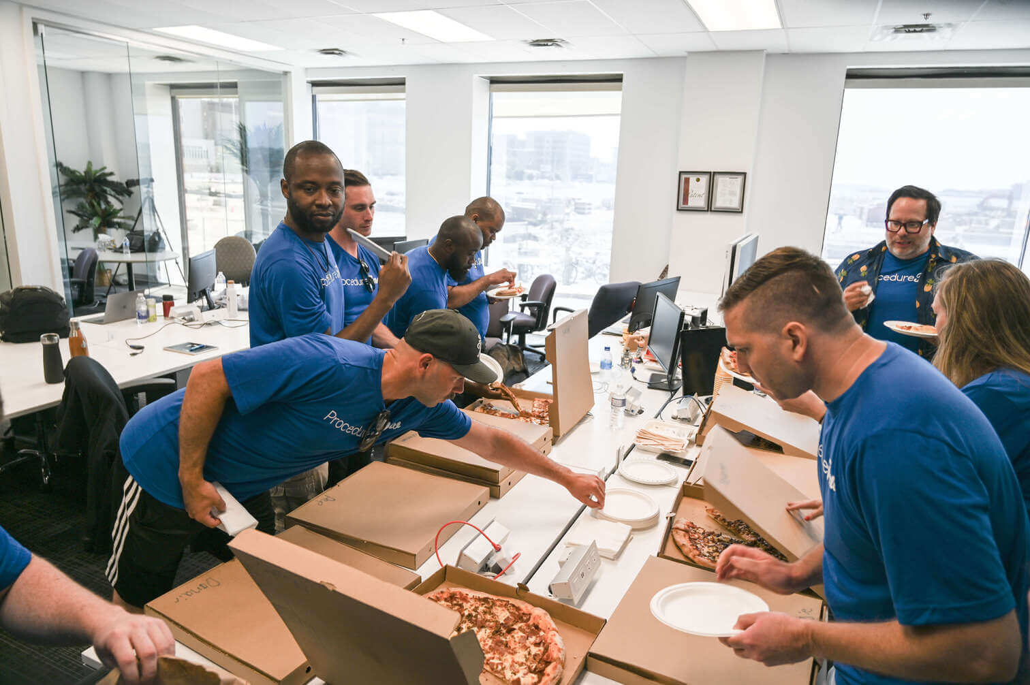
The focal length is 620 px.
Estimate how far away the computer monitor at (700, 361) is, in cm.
282.6
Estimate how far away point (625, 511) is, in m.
1.87
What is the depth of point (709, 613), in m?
1.34
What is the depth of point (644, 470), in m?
2.12
